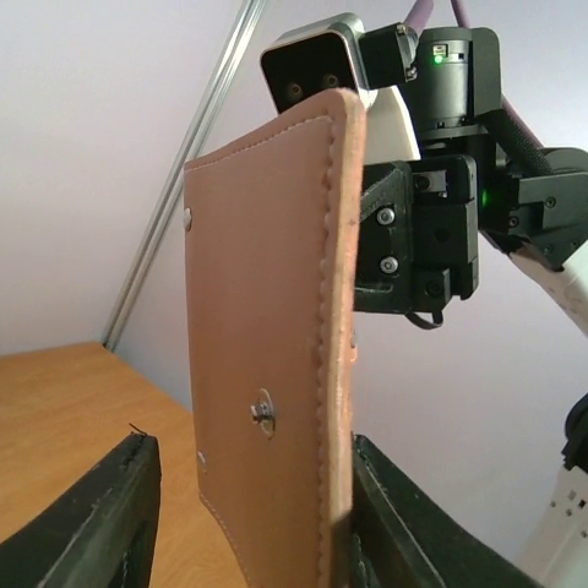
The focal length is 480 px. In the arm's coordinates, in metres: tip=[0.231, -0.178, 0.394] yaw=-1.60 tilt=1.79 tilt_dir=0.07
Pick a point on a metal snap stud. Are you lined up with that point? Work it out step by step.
Metal snap stud: at (262, 410)
Spot straight below the gripper: (246, 460)
Gap right in the picture ≈ -0.001 m
Gap up in the picture ≈ 0.003 m
Picture right, in the arm's axes = (cos(yaw), sin(yaw)) = (cos(-1.60), sin(-1.60)) = (-0.029, -1.000)
Picture up, in the arm's axes = (-sin(yaw), cos(yaw)) = (1.000, -0.029)
Move = gap right * picture right + gap up * picture up = -0.001 * (-0.029, -1.000) + 0.003 * (1.000, -0.029) = (0.003, 0.001) m
Target = tip + move = (0.231, -0.178) + (0.003, 0.001) = (0.234, -0.177) m
Length of the move = sqrt(0.003^2 + 0.001^2) = 0.003 m
Lined up (within 0.02 m)? 0.003 < 0.02, so yes
